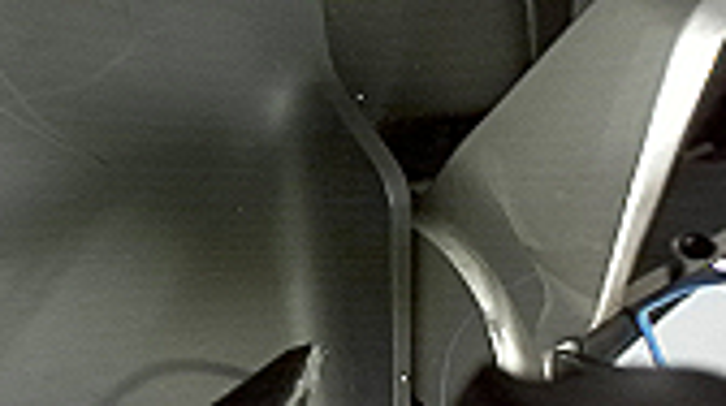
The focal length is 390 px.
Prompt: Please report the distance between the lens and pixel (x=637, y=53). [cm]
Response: 10.0 centimeters.

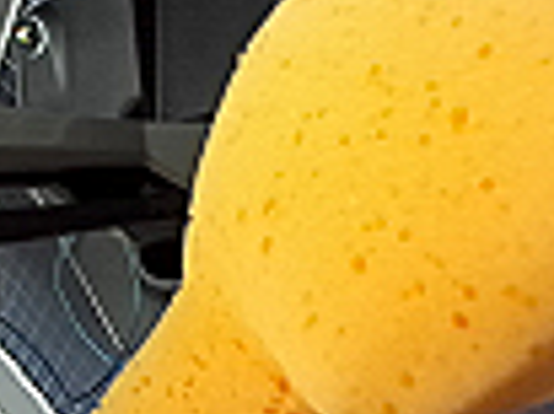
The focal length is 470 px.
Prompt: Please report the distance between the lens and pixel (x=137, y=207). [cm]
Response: 34.4 centimeters.

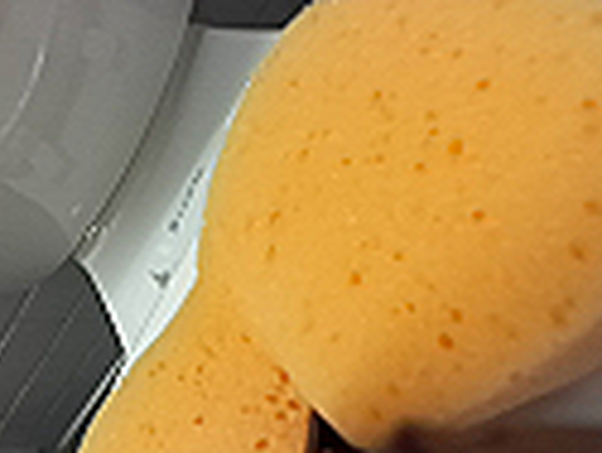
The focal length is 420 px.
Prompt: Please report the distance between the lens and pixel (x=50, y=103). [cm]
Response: 26.3 centimeters.

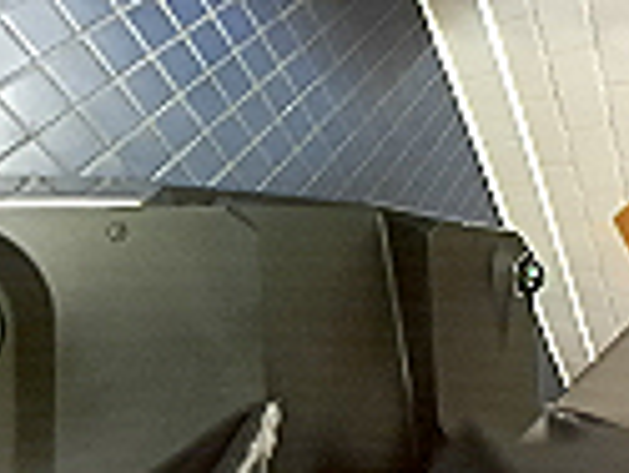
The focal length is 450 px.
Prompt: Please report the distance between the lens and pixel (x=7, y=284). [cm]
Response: 20.0 centimeters.

